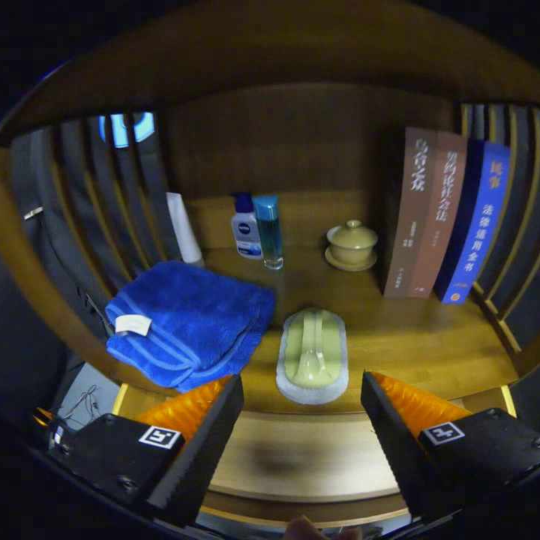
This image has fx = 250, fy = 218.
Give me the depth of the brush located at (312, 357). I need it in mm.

212

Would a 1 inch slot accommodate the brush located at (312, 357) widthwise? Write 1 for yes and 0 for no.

0

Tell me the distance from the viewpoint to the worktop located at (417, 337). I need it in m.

0.278

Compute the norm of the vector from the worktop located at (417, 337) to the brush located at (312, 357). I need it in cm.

15.0

